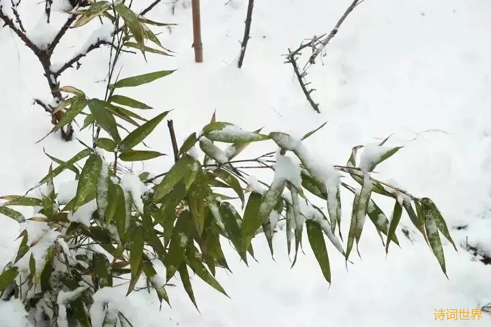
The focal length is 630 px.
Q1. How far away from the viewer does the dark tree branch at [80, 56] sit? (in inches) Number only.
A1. 54.7

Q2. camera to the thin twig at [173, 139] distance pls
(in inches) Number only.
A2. 38.6

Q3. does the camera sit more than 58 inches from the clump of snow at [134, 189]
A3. no

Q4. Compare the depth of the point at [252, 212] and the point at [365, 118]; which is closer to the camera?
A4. point at [252, 212]

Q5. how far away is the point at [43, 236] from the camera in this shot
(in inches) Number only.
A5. 41.6

